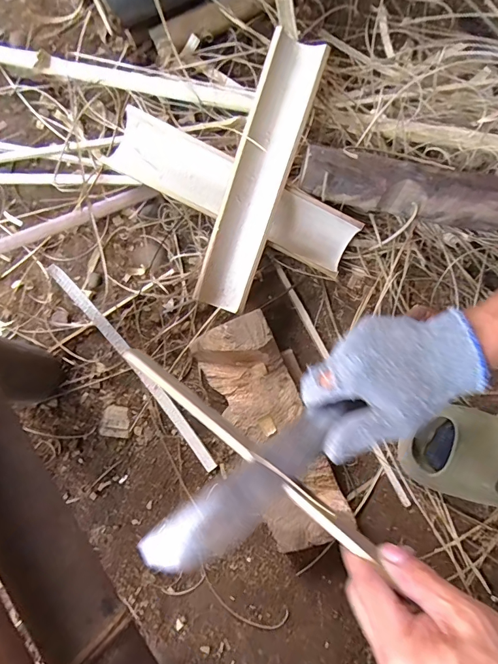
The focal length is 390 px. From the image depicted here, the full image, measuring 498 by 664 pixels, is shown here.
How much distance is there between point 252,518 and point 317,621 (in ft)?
1.09

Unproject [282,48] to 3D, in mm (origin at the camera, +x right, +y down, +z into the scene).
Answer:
(41, -346, 475)

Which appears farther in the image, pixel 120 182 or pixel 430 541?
pixel 120 182

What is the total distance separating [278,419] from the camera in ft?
1.61

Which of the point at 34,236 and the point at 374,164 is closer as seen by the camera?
the point at 374,164

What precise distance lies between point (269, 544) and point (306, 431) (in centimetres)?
27.7

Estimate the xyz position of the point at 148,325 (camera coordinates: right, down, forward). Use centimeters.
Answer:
(-14.2, -0.9, 55.1)

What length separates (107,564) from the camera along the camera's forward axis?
511mm

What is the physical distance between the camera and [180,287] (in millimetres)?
554

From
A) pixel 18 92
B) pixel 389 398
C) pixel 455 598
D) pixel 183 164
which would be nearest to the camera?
pixel 455 598

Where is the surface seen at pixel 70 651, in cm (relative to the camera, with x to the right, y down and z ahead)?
(-13.4, 24.0, 29.3)

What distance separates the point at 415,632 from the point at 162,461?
1.233 feet

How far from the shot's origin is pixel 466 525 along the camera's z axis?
0.50 meters

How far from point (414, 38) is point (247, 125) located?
363mm

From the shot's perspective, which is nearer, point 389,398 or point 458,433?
point 389,398

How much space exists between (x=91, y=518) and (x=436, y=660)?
0.45 metres

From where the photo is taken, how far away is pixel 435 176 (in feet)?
1.60

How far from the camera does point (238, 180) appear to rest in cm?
49.4

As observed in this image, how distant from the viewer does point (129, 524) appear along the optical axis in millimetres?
521

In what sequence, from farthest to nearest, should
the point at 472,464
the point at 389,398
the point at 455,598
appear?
the point at 472,464
the point at 389,398
the point at 455,598

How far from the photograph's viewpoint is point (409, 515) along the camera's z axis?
0.50 metres

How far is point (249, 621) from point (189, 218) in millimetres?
537

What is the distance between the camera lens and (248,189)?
50.0 cm
